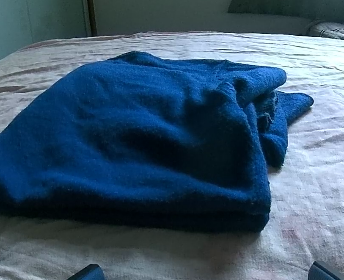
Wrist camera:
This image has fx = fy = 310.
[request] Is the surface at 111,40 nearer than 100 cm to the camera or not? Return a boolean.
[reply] True
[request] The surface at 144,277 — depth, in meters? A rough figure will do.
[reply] Estimated at 0.13 m.
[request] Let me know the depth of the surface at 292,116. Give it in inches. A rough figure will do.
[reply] 11 in or so.
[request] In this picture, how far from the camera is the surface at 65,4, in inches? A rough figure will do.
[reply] Close to 58 in.
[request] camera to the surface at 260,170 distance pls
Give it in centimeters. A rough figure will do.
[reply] 15 cm.
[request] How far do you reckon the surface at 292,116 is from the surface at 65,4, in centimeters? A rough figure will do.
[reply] It comes to 154 cm.
